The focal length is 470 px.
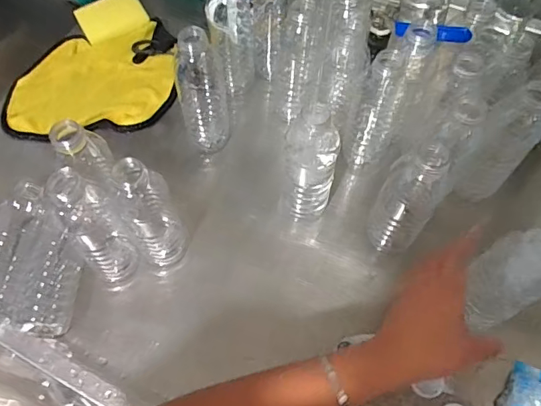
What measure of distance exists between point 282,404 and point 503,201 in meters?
0.532

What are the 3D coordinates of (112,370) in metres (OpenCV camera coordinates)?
(-0.166, 0.176, 0.487)

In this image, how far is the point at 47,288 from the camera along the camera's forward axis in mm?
502

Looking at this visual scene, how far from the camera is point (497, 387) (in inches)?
19.25

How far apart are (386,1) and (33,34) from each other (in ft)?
3.384

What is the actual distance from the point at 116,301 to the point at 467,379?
0.398 metres

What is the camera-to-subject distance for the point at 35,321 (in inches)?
18.86

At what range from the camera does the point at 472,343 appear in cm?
39.9

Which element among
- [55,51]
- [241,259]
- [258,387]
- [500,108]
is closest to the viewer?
[258,387]

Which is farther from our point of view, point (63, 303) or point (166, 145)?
point (166, 145)

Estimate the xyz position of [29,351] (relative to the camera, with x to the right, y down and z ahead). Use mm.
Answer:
(-263, 162, 503)

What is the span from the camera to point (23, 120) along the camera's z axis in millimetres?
653

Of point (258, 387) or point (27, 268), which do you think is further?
point (27, 268)

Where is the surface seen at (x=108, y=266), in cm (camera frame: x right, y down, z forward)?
(-19.0, 7.5, 54.4)

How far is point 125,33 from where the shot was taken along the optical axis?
0.711 m

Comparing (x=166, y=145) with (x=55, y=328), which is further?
(x=166, y=145)

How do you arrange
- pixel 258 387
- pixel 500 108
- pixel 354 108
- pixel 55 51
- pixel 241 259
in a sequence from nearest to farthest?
pixel 258 387
pixel 500 108
pixel 241 259
pixel 354 108
pixel 55 51

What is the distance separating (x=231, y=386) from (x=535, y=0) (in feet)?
1.659

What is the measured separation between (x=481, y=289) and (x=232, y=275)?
26.1cm

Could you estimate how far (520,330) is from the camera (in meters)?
0.520

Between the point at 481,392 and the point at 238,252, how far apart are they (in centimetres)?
29.2

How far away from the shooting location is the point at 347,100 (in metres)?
0.604

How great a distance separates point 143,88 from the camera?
67.8cm
